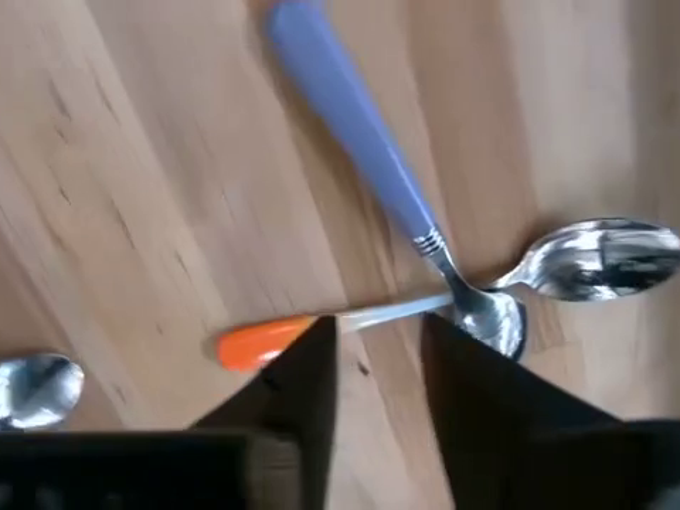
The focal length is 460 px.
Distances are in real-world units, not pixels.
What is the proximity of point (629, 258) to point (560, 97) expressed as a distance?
0.235 feet

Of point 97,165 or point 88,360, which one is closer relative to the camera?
point 97,165

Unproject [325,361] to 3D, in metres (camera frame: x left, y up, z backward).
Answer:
(0.003, -0.018, -0.079)

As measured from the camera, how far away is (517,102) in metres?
0.16

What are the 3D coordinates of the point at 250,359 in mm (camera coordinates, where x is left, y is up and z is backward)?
(36, -42, -186)

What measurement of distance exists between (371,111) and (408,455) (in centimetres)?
15.9

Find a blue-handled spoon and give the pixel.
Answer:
(359, 128)

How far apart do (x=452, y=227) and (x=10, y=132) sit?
0.16 metres

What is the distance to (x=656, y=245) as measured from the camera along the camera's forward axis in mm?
180

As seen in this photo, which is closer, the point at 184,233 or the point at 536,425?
the point at 536,425

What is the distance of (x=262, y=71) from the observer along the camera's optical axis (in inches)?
5.92

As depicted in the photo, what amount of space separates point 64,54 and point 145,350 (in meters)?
0.11

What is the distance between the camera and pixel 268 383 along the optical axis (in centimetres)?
7.0

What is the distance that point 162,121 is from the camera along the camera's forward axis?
0.15m

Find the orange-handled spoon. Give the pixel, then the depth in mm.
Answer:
[364, 315], 188 mm

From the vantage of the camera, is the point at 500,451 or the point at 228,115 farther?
the point at 228,115

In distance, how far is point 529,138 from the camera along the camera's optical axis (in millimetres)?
169

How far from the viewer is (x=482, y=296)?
0.19 meters

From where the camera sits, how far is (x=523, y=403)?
0.06m
